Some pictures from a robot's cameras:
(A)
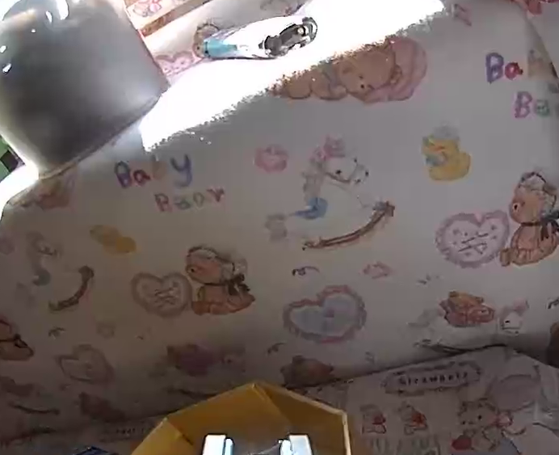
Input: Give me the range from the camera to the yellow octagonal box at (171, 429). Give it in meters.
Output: About 0.199 metres.
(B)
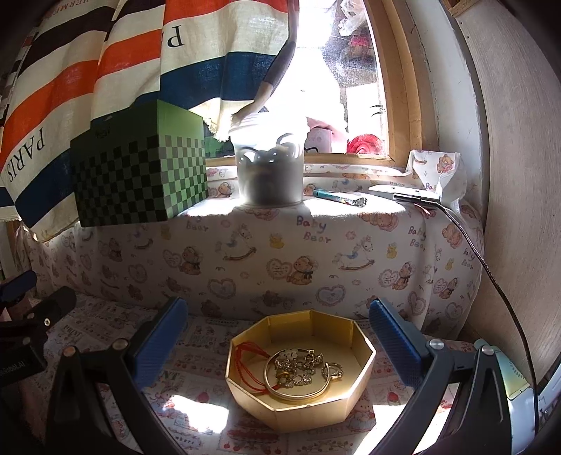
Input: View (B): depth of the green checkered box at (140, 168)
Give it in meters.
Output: About 0.185 metres.
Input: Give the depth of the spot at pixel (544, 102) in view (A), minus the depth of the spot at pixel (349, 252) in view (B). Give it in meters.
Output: -0.077 metres.
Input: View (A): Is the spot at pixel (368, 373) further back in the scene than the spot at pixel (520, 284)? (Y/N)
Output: Y.
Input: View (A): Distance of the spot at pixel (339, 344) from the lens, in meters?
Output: About 0.218 metres.
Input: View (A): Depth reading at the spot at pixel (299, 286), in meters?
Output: About 0.202 metres.
